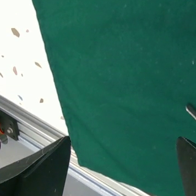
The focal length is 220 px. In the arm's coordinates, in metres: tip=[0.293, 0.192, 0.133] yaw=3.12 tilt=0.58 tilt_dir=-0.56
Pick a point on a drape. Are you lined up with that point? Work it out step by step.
Drape: pixel (126, 62)
Spot straight below the gripper: (178, 77)
Error right in the image ≈ -0.066 m
Error up in the image ≈ 0.006 m
Image right, in the arm's axes = (cos(yaw), sin(yaw)) = (cos(3.12), sin(3.12)) = (-1.000, 0.022)
Image up, in the arm's axes = (-sin(yaw), cos(yaw)) = (-0.022, -1.000)
Move = error right · image right + error up · image up = -0.066 · (-1.000, 0.022) + 0.006 · (-0.022, -1.000) = (0.066, -0.007) m
Goal = tip + move = (0.293, 0.192) + (0.066, -0.007) = (0.359, 0.185) m
Distance to move = √(0.066² + (-0.007)²) = 0.066 m
Lined up (within 0.02 m)? 0.066 ≥ 0.02, so no
